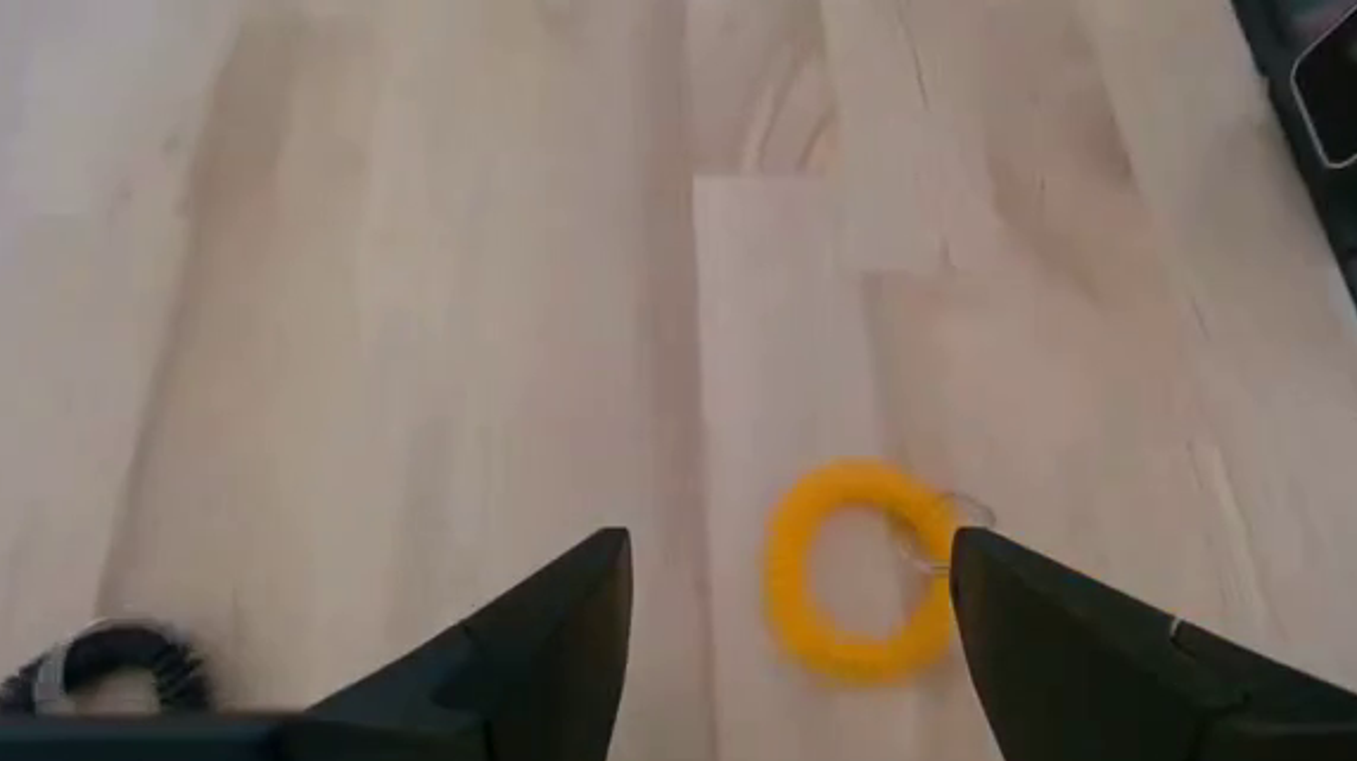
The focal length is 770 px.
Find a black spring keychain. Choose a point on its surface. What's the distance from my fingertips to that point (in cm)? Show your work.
Where the fingertips would meet: at (799, 568), depth ≈ 11.0 cm
Black spring keychain: at (122, 643), depth ≈ 16.7 cm
Ahead = object depth − fingertip depth = 16.7 − 11.0 = 5.7 cm
Right of the fingertips ≈ -14.3 cm
Down from the fingertips ≈ 2.7 cm
Straight-line distance = √(ahead² + right² + down²) = √(5.7² + (-14.3)² + 2.7²) = 15.6 cm
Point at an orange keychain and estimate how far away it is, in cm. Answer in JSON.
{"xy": [850, 655], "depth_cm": 18.0}
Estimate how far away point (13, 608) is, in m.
0.172
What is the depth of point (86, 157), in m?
0.227
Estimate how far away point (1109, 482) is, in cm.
20.3
